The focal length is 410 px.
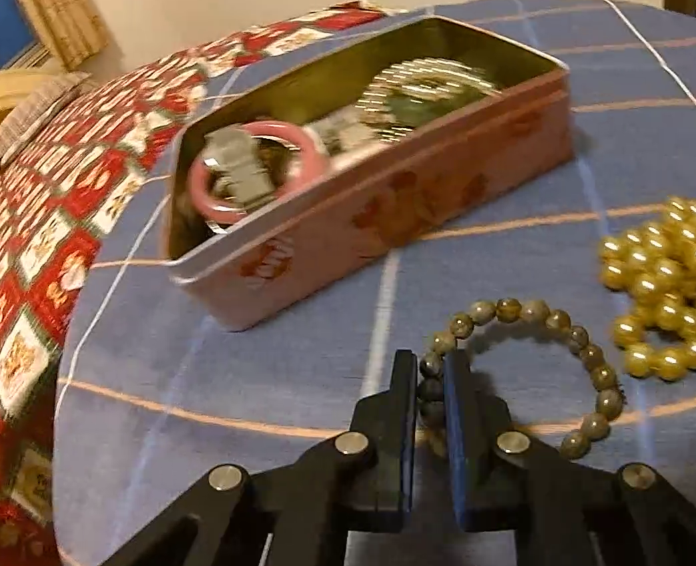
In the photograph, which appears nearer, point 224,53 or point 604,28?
point 604,28

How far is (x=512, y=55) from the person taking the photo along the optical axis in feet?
0.594

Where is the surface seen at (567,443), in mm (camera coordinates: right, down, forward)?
(61, 48, 100)

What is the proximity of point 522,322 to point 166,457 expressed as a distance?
151 millimetres

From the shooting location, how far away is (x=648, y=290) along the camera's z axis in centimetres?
10.4

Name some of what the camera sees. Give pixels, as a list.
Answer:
- grey-brown bead bracelet [562, 358]

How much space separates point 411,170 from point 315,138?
129 millimetres

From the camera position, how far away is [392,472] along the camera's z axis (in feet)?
0.253

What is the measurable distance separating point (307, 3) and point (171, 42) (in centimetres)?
108.7

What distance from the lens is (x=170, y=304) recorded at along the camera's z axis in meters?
0.208

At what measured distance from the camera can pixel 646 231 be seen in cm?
11.3

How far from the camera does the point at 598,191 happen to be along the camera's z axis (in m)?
0.155

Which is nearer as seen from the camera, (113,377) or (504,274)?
(504,274)

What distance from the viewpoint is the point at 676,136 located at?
0.155 metres

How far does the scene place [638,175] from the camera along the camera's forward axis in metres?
0.151

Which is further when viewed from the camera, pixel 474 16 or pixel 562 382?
pixel 474 16

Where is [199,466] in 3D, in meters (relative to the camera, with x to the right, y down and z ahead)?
(-0.060, 0.071, 0.142)

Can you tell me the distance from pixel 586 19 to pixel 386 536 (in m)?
0.393
